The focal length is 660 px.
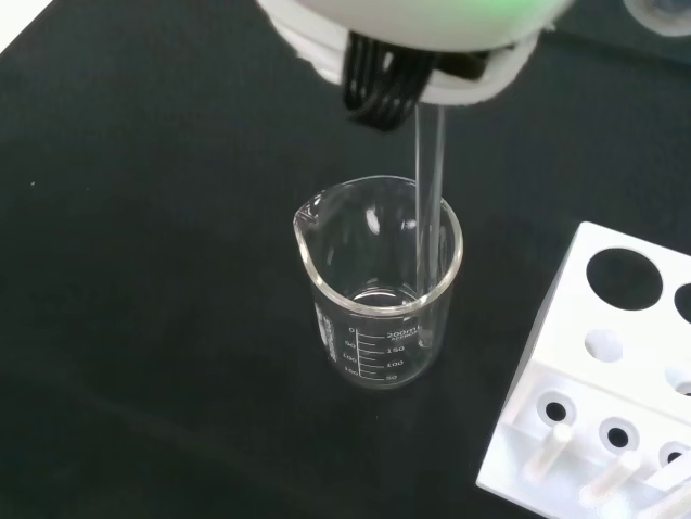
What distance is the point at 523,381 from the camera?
0.918 ft

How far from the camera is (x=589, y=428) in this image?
1.074 ft

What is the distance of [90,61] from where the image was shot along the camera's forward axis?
1.592 ft

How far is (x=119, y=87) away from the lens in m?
0.471

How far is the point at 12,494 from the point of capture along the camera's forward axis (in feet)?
1.080

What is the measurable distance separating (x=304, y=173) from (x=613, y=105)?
0.208 metres

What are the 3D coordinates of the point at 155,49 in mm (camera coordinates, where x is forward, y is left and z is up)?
(488, 139, 154)

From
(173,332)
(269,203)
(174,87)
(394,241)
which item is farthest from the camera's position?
(174,87)

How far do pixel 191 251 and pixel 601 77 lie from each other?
0.296 meters

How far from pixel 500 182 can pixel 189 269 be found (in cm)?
19.7

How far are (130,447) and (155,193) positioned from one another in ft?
0.526

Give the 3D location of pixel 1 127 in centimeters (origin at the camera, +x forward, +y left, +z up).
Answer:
(45.6, 23.4, 9.0)

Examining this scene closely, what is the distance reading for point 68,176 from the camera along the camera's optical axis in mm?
431

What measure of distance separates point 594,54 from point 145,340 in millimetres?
353

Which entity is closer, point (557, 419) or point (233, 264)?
point (557, 419)

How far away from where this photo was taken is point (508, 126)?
435 millimetres

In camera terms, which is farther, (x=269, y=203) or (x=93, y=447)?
(x=269, y=203)

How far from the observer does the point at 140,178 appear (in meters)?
0.428

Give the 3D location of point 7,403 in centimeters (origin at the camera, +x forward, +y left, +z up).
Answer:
(35.4, 17.9, -7.6)

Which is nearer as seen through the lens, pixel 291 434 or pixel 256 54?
pixel 291 434

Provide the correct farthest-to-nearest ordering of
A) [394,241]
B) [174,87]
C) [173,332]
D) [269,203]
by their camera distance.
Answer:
[174,87]
[269,203]
[173,332]
[394,241]

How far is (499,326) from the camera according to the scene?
1.189ft

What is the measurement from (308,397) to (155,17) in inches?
12.81
